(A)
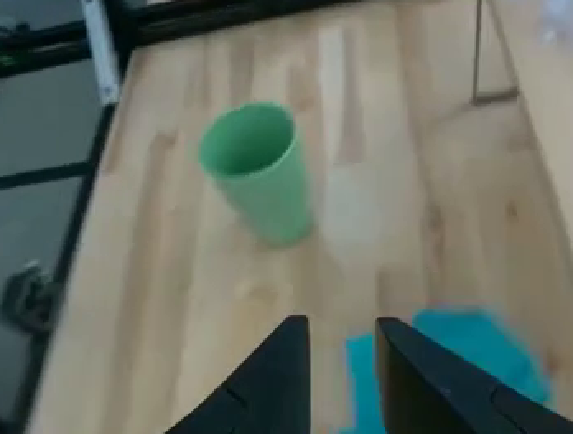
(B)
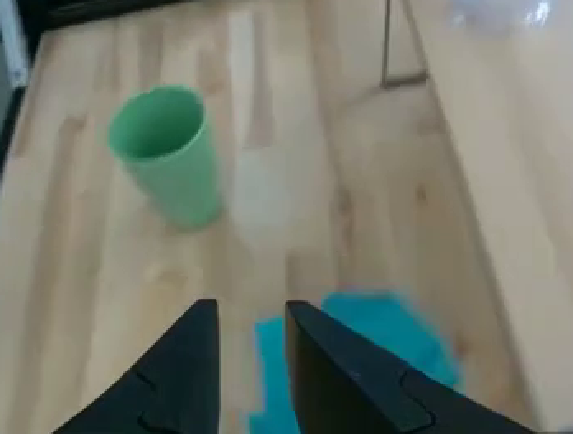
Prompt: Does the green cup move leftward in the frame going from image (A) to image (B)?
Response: yes

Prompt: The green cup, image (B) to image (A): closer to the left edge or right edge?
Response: right edge

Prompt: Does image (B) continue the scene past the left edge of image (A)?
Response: no

